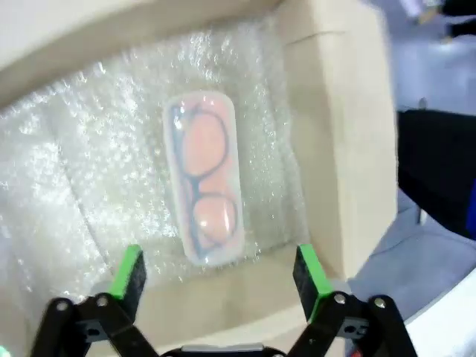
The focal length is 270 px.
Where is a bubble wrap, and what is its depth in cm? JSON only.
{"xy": [75, 171], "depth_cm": 22.1}
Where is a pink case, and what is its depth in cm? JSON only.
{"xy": [204, 187], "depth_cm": 23.5}
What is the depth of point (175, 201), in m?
0.237
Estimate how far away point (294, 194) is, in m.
0.256
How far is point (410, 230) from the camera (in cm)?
159.8
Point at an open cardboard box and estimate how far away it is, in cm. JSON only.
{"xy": [341, 149], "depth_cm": 18.3}
